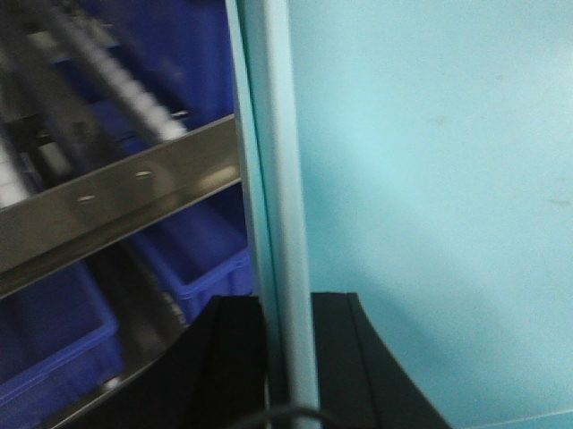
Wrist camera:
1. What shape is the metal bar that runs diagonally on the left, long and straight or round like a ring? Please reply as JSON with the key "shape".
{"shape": "long and straight"}
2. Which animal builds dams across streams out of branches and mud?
Beavers build dams out of branches and mud.
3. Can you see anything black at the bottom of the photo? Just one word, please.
Yes
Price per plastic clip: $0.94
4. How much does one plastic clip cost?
$0.94 per clip
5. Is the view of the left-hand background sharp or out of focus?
The left-hand background is out of focus.
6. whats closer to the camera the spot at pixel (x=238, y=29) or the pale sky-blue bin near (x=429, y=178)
The spot at pixel (x=238, y=29).
